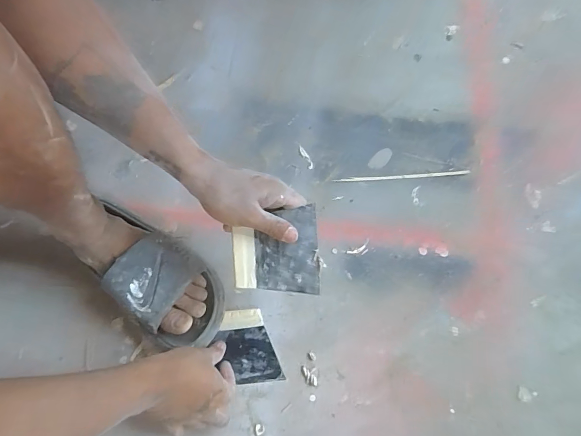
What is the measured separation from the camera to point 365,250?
55.1 centimetres

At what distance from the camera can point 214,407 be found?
41.9 centimetres

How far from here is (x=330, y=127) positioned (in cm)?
59.8

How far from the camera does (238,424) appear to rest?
0.481 metres

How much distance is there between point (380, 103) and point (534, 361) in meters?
0.464

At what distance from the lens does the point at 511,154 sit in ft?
1.952

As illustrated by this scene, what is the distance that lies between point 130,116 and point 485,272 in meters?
0.527

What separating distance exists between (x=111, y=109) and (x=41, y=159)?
0.252 ft

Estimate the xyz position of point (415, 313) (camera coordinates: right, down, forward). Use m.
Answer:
(0.186, 0.142, 0.529)

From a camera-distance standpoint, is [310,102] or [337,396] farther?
[310,102]

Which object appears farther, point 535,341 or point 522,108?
point 522,108

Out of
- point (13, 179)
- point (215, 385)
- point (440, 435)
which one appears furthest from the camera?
point (440, 435)

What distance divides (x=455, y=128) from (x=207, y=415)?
1.881ft

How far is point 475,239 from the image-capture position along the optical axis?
0.558 meters

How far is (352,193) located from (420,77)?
0.845 feet

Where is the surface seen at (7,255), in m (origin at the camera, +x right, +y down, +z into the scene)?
(-0.424, 0.057, 0.533)

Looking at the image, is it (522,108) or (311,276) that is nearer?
(311,276)

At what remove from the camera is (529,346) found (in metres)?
0.521

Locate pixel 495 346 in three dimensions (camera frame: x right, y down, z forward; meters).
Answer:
(0.299, 0.188, 0.517)

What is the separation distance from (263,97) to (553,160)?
0.498 m

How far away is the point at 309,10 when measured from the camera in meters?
0.646

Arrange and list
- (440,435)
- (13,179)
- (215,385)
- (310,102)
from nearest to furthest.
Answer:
(13,179) → (215,385) → (440,435) → (310,102)

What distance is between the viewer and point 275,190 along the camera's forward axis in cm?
39.1
